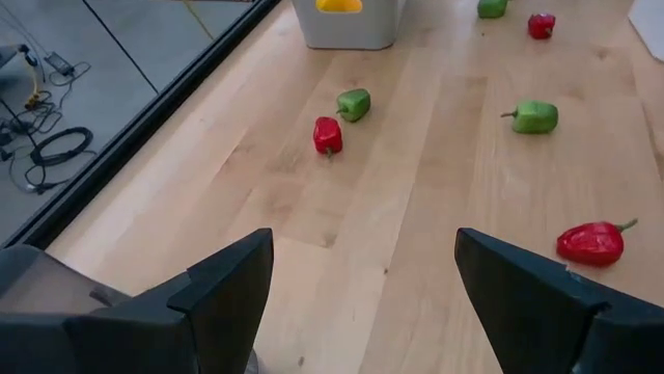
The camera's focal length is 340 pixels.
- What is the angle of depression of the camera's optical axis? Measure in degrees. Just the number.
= 50
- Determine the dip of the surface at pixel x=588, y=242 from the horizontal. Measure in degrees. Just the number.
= 21
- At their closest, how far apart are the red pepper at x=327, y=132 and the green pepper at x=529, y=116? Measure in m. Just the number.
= 0.152
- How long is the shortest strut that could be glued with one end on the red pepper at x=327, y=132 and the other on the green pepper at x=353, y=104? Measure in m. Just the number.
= 0.022
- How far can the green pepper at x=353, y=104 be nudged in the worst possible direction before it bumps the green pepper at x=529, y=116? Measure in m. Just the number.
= 0.129
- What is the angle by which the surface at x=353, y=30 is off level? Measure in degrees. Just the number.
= 88
